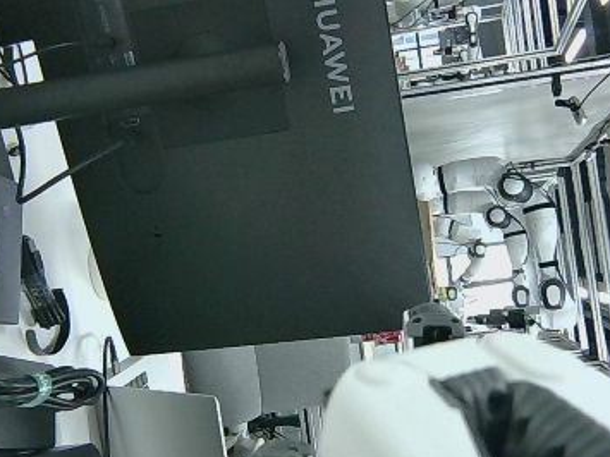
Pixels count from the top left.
Query: Distance between the point at (126, 170) and the point at (335, 36) please
In inches, please.
Result: Between the point at (126, 170) and the point at (335, 36), the distance is 9.5 in.
Query: How much distance separates the camera from the point at (244, 256)? In inches, please.
Result: Looking through the camera, the point at (244, 256) is about 30.1 in away.
Query: Given the point at (90, 260) and the point at (126, 170), return the one closer to the camera.
Result: Depth-wise, of the point at (90, 260) and the point at (126, 170), the nearer is the point at (126, 170).
Query: What depth would a depth sensor at the camera report for the point at (52, 148)? In inches, please.
Result: Seen from the camera, the point at (52, 148) lies at a depth of 36.2 in.
Query: What's the depth of the point at (335, 36) in this frame? In inches, please.
Result: The point at (335, 36) has a depth from the camera of 26.7 in.
Query: What is the distance between the point at (220, 54) and the point at (52, 148), measured point to point? In inches, please.
Result: A straight line from the point at (220, 54) to the point at (52, 148) would be 13.7 in long.
